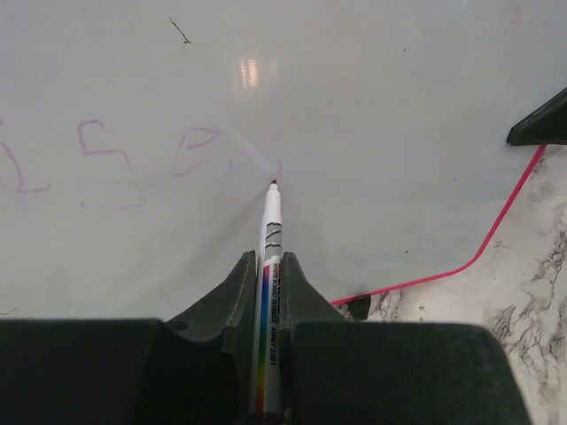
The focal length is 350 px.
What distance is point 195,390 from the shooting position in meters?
0.045

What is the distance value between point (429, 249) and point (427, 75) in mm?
157

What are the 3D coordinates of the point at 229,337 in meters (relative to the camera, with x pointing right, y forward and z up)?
(-0.010, 0.062, -0.022)

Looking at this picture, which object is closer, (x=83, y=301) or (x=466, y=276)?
(x=83, y=301)

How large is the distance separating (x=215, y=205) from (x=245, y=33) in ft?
0.312

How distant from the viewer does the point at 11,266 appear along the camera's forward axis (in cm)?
19.7

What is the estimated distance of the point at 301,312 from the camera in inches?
3.33

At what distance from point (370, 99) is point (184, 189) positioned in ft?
0.361

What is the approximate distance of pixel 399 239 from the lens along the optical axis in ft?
0.889

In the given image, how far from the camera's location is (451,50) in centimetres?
17.4

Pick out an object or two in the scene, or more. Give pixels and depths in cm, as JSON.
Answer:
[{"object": "marker", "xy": [270, 217], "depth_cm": 16.7}]

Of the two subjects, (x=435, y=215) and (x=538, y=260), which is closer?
(x=435, y=215)

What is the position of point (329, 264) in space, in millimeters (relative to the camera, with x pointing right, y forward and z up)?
(33, 272, -37)

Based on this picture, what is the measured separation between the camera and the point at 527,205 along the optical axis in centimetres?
40.6

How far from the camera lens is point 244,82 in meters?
0.157

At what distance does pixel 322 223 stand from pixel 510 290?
0.253 m

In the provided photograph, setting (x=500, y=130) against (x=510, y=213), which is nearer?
(x=500, y=130)

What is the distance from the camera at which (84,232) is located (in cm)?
19.1
